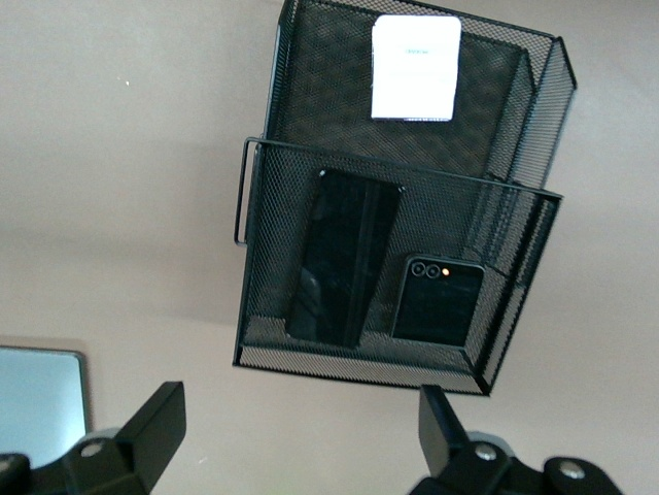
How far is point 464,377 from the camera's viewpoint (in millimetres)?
393

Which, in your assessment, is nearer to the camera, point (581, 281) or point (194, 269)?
point (194, 269)

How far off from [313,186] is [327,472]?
0.475 meters

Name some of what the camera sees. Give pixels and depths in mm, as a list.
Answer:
- small black phone (436,300): 361 mm
- long black phone (343,256): 345 mm

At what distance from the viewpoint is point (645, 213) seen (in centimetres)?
49.5

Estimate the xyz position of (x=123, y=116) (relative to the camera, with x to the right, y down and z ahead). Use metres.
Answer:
(-0.227, -0.144, 0.429)

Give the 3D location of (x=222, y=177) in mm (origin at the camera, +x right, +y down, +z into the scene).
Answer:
(-125, -81, 455)

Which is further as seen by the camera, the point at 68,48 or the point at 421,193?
the point at 68,48

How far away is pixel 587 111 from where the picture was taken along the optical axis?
45.3 centimetres

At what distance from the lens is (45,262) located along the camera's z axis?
476 millimetres

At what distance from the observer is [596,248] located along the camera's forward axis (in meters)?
0.506

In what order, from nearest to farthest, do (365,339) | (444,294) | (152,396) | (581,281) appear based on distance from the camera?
(152,396)
(444,294)
(365,339)
(581,281)

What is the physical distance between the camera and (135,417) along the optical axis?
4.85 inches

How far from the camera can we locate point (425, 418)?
0.139 meters

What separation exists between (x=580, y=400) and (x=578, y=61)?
0.463 m

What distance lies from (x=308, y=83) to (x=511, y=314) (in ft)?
1.018

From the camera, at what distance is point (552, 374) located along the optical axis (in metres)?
0.564

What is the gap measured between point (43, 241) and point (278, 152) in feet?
1.124
